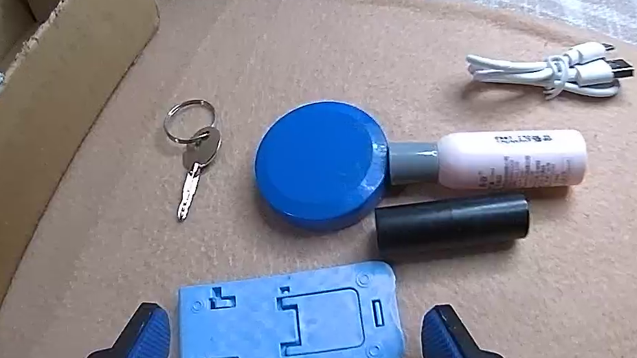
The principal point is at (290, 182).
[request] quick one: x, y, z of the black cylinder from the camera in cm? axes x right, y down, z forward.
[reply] 5.6, 0.7, 12.8
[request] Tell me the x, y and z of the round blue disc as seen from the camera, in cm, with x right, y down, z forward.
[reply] 0.9, -1.3, 15.1
